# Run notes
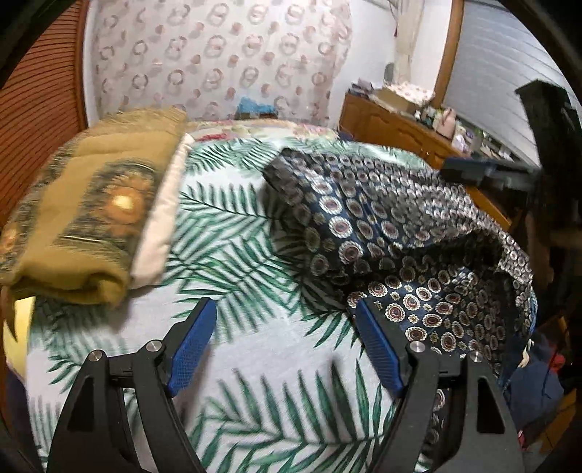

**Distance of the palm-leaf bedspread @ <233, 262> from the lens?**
167 millimetres

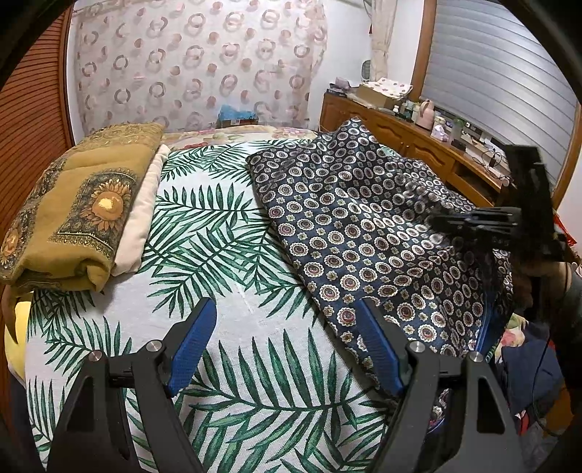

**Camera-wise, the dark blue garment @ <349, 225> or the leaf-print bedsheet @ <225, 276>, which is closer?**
the leaf-print bedsheet

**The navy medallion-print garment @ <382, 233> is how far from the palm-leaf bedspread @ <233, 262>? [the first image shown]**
112 millimetres

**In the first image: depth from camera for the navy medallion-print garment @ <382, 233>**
150 millimetres

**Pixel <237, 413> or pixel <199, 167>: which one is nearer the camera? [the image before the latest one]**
pixel <237, 413>

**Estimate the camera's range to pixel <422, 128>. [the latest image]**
1262 millimetres

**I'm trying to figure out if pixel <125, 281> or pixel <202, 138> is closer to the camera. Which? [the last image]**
pixel <125, 281>

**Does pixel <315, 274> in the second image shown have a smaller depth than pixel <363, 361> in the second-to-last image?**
nope

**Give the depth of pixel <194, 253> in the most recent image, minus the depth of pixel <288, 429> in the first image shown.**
87 millimetres

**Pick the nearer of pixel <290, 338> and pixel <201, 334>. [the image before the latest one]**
pixel <201, 334>

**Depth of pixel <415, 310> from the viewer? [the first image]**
141 millimetres

